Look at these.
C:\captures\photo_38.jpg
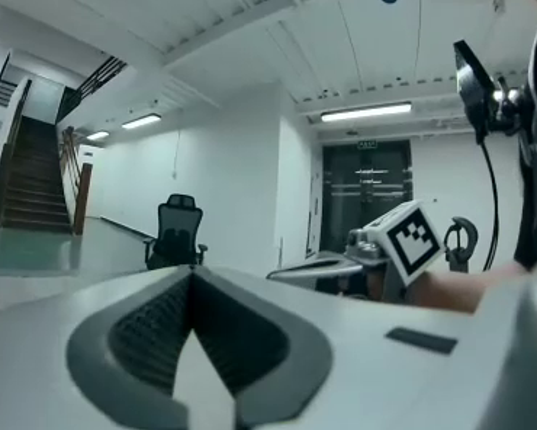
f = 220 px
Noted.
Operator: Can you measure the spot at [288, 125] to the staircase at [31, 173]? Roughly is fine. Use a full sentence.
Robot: The 3D distance between the spot at [288, 125] and the staircase at [31, 173] comes to 490 cm.
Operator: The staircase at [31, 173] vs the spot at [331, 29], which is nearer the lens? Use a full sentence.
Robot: Of the staircase at [31, 173] and the spot at [331, 29], the camera is closer to the spot at [331, 29].
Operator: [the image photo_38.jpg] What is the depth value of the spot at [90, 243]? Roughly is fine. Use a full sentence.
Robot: The distance from the camera to the spot at [90, 243] is 256 cm.
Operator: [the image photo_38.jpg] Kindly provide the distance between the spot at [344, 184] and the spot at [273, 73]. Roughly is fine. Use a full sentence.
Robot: The distance of the spot at [344, 184] from the spot at [273, 73] is about 304 cm.
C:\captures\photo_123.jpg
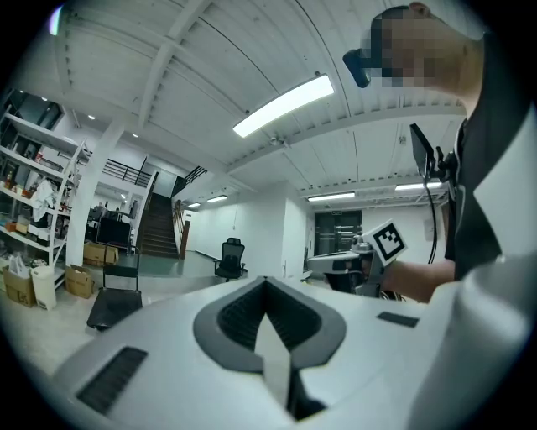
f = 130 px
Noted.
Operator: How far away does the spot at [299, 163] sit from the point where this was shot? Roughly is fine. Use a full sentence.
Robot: The z-distance from the camera to the spot at [299, 163] is 251 cm.
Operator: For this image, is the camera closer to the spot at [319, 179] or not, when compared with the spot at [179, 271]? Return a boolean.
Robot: False
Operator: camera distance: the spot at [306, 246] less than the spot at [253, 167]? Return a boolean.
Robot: False
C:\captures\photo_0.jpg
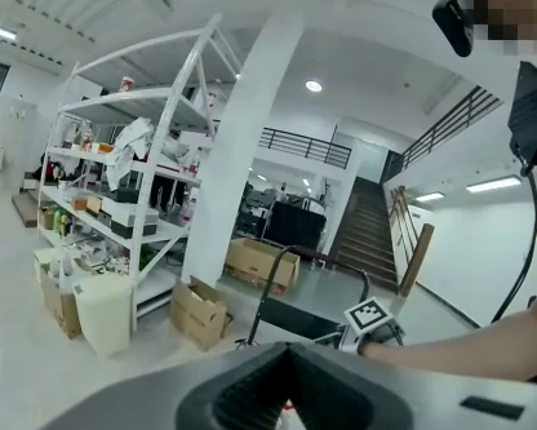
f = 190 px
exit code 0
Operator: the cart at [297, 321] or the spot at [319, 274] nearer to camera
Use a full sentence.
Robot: Comparing how far the cart at [297, 321] and the spot at [319, 274] are from the camera, the nearer is the cart at [297, 321].
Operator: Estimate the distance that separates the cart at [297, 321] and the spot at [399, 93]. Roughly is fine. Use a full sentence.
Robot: Going straight from the cart at [297, 321] to the spot at [399, 93] covers 688 cm.
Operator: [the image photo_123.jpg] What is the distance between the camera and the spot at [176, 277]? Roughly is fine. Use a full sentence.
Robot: The estimated depth of the spot at [176, 277] from the camera is 193 cm.
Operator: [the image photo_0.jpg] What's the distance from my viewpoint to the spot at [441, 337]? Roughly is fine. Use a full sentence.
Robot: The distance between the lens and the spot at [441, 337] is 130 cm.
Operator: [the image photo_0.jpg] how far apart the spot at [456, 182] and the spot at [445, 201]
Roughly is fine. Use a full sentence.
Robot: The distance separating the spot at [456, 182] and the spot at [445, 201] is roughly 90 cm.
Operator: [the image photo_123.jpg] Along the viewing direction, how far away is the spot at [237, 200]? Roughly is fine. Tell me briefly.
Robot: The spot at [237, 200] sits 427 cm from the camera.
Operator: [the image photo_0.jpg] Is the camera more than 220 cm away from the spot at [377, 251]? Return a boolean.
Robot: True
